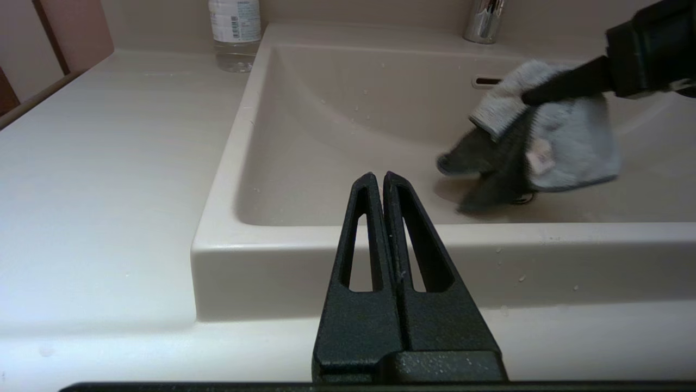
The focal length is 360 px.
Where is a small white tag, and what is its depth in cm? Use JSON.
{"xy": [540, 154], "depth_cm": 29.3}
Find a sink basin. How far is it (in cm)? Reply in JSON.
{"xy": [361, 98], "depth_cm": 47.2}
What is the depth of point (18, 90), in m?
0.554
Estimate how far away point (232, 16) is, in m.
0.457
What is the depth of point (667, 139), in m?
0.479
